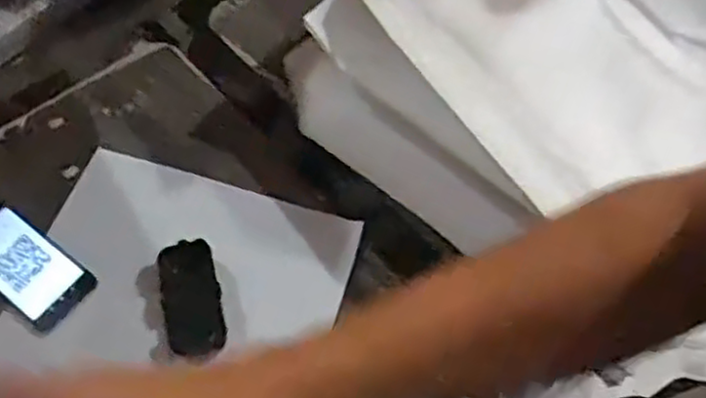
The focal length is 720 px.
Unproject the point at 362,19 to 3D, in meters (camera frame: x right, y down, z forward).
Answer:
(0.007, -0.160, 0.647)

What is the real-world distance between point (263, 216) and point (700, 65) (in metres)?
0.419

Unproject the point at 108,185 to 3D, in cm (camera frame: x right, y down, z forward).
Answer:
(-25.3, -1.4, 73.3)

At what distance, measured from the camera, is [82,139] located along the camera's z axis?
0.762m

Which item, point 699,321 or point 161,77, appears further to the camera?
point 161,77

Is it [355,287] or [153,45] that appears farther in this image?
[153,45]

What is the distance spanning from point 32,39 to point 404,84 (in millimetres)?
426

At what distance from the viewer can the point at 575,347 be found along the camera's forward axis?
0.387 m

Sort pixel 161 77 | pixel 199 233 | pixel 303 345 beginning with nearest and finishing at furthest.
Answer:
pixel 303 345
pixel 199 233
pixel 161 77

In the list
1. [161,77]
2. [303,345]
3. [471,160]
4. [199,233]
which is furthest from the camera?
[161,77]

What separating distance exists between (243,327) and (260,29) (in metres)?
0.350

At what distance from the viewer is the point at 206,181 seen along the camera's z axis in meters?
0.724

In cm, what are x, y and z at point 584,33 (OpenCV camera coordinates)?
(20.6, -14.8, 66.5)

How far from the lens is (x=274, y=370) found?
0.334m

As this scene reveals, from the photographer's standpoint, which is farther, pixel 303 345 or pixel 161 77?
pixel 161 77

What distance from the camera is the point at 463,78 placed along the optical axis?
631 millimetres

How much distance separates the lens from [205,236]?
27.62 inches

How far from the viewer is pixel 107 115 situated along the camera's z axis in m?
0.773

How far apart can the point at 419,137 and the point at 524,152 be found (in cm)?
9.3

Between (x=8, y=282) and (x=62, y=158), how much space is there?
0.154 m

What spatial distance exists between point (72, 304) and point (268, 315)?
182 millimetres

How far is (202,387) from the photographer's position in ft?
1.042

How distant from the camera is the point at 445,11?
0.680m
